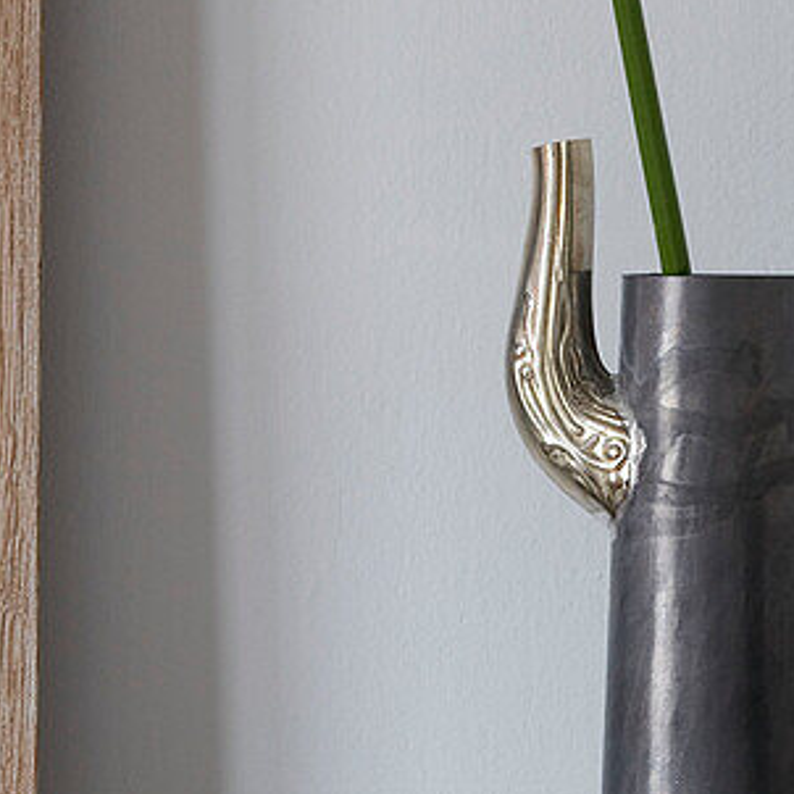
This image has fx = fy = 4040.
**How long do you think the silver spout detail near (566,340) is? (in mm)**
87 mm

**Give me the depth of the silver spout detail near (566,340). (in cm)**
97.5 cm

